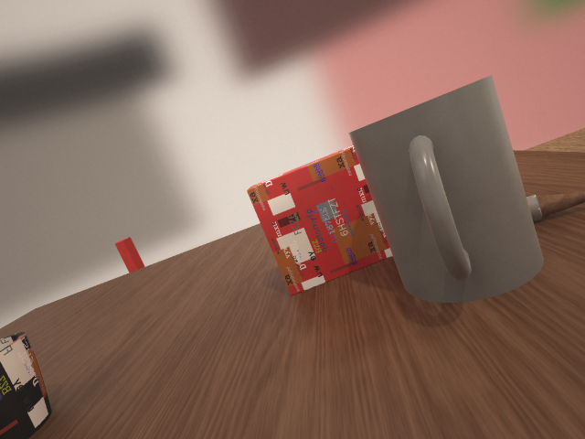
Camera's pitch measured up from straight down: 80 deg
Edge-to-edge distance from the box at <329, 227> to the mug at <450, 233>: 2.6 centimetres
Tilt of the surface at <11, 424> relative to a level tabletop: 79 deg
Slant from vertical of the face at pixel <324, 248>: 0 deg
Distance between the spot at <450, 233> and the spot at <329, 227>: 14.2 centimetres
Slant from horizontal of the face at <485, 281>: 90 deg
